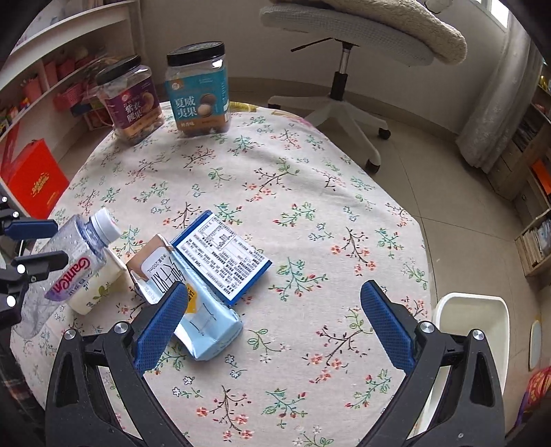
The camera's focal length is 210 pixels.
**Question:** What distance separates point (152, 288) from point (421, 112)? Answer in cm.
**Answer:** 145.6 centimetres

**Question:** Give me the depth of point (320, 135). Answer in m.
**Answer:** 0.365 metres

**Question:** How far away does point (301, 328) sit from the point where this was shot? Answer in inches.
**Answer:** 7.0 inches

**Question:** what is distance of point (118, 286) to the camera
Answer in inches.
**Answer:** 7.2 inches

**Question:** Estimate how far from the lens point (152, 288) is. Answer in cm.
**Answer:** 16.7 centimetres

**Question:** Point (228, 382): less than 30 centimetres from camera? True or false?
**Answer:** True

